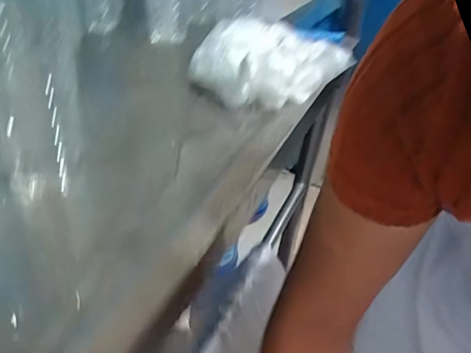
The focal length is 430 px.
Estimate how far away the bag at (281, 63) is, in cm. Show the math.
Endpoints: (189, 64), (353, 63)
Actual span ≈ 21.5 cm
Apparent span = √((353 - 189)² + (64 - 63)²) = 164 px
Depth = focal length · actual span / apparent span = 430 · 21.5 / 164 = 56.4 cm
